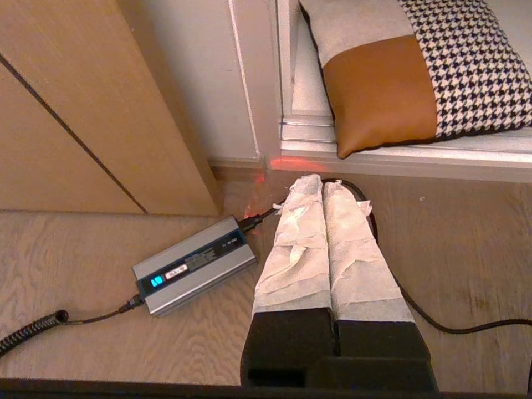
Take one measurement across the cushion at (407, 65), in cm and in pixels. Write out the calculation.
True size ≈ 40.2 cm
Endpoints: (323, 79), (514, 48)
Size in pixels = sqrt((514 - 323)^2 + (79 - 48)^2) = 193 px
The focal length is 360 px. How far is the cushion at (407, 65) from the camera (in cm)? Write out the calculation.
Distance from the camera = focal length * true size / size in pixels = 360 * 40.2 / 193 = 75.0 cm
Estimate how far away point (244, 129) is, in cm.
70.1
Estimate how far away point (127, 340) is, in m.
0.69
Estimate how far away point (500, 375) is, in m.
0.65
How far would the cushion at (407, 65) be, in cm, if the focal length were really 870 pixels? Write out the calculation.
Distance from the camera = focal length * true size / size in pixels = 870 * 40.2 / 193 = 181.2 cm
